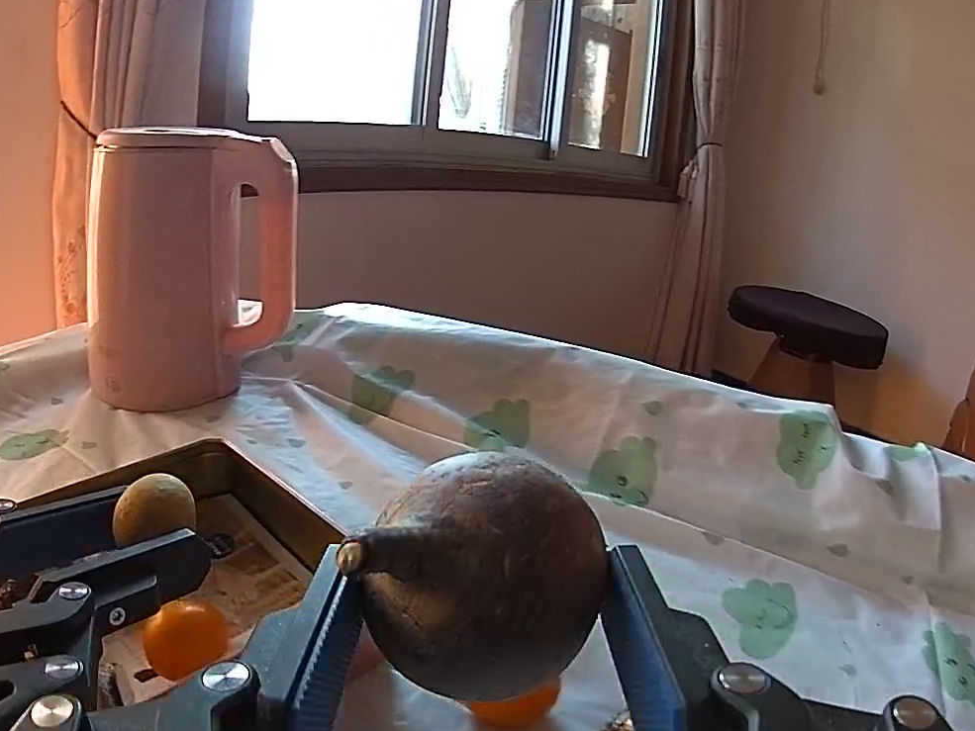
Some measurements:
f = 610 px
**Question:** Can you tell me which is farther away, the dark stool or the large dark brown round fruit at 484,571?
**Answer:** the dark stool

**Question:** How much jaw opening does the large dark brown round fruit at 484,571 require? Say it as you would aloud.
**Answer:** four centimetres

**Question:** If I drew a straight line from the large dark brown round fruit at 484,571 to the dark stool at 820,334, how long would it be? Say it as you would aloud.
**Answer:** one hundred ninety-five centimetres

